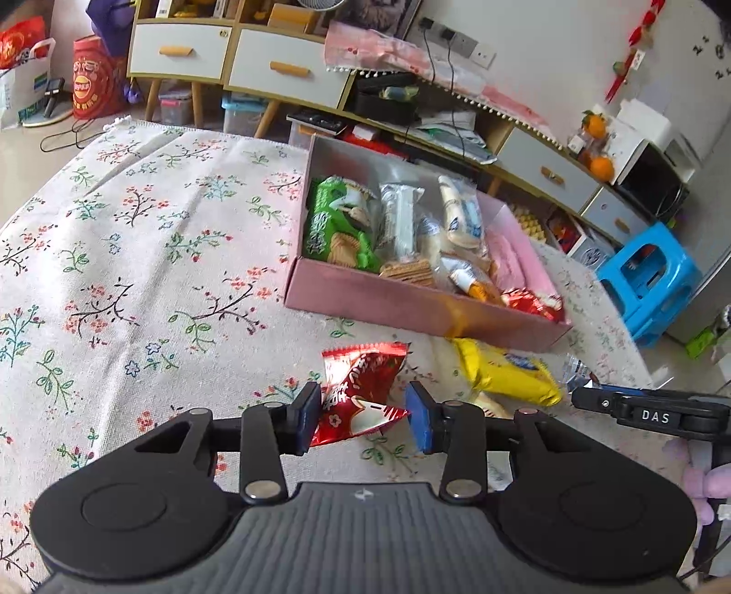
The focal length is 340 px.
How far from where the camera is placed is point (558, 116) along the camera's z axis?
1083 mm

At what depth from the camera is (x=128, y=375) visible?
0.156 meters

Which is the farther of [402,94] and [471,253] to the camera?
[402,94]

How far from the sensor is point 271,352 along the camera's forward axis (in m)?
0.202

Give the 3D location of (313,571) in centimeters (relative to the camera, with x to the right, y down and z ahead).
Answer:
(-0.7, 3.9, 3.9)

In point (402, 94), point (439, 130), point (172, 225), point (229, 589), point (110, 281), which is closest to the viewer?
point (229, 589)

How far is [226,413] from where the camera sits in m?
0.168

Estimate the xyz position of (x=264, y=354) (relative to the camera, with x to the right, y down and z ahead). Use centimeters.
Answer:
(-5.9, 2.6, 19.9)

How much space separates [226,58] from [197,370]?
1.041 m

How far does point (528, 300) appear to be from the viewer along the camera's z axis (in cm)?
27.5

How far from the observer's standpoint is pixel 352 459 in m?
0.177

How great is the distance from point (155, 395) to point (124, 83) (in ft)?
4.440

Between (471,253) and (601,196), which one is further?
(601,196)

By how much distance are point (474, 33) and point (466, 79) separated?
11.98 inches

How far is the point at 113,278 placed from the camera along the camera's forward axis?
0.617 ft

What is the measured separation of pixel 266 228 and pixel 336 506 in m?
0.249

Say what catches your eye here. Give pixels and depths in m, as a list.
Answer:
- red snack packet [361, 393]: 0.148 m
- pink box [411, 311]: 0.237 m
- tablecloth [137, 256]: 0.206 m

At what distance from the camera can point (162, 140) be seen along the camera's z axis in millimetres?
303
